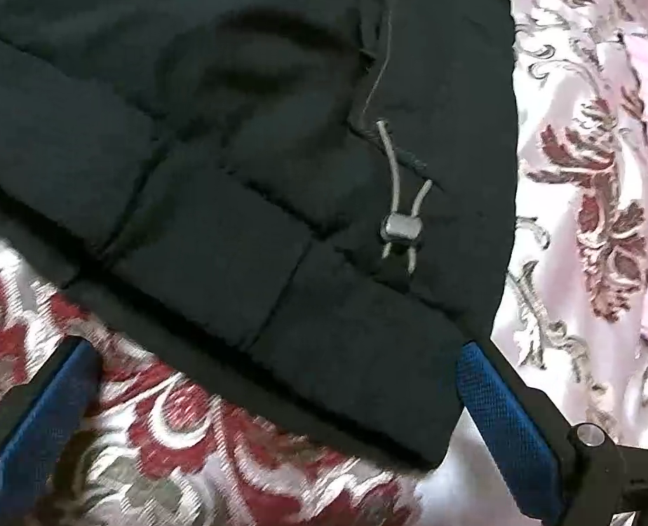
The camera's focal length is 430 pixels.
viewer distance to the surface at [505, 447] (centimeters)	9.1
viewer distance to the surface at [304, 491] (centimeters)	12.0
viewer distance to the surface at [104, 386] (centimeters)	10.5
viewer distance to the surface at [524, 74] (centimeters)	30.5
